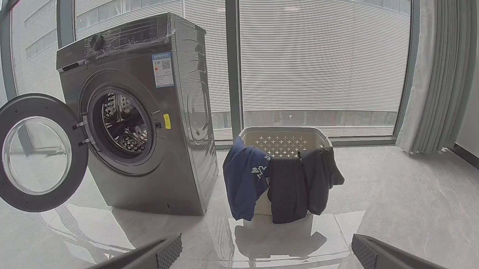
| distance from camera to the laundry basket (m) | 0.91 |
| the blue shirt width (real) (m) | 0.18 |
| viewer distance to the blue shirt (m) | 0.66 |
